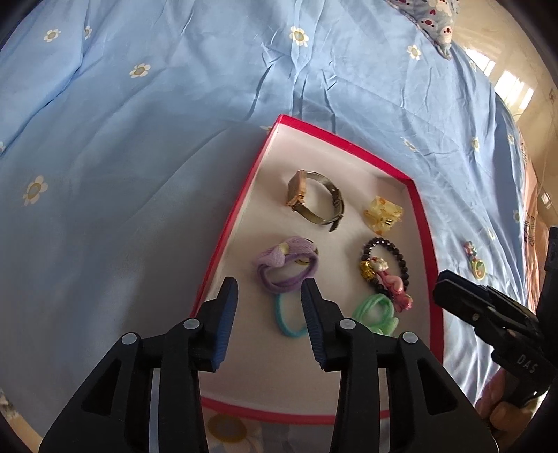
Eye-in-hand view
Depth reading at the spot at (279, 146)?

240 mm

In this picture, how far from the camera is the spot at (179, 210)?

152 mm

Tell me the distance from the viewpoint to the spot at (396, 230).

222 mm

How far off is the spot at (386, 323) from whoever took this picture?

142 mm

